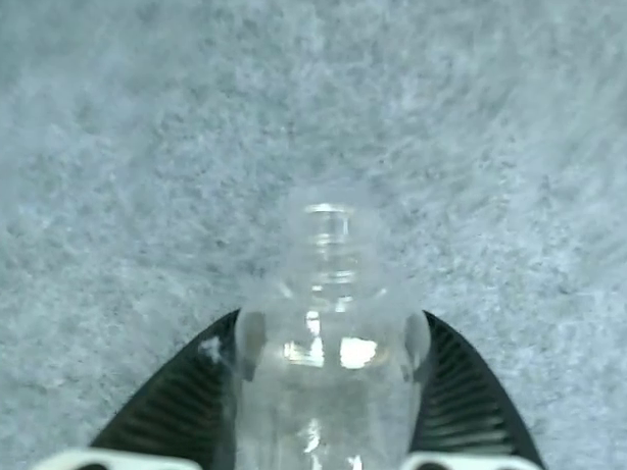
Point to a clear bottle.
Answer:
(328,297)

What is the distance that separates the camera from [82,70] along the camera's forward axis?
10.9 cm

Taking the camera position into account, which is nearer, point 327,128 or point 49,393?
point 327,128

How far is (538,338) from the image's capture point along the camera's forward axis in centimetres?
13.1

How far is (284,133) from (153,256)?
5.0 cm

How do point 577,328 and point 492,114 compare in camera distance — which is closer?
point 492,114

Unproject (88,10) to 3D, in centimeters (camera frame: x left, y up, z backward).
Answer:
(5.0, 5.0, -10.4)

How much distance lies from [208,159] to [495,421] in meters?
0.086

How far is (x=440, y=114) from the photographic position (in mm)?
108

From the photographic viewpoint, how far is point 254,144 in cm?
11.4

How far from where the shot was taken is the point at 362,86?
10.7cm

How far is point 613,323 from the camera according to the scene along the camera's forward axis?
127 mm

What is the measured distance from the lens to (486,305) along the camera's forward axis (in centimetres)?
12.8

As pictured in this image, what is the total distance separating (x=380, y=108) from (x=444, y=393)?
65 millimetres

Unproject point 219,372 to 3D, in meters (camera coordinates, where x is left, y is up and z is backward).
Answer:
(0.021, -0.030, -0.101)

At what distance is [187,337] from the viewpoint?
138mm

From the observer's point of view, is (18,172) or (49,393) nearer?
(18,172)

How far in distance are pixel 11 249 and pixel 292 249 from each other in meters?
0.078
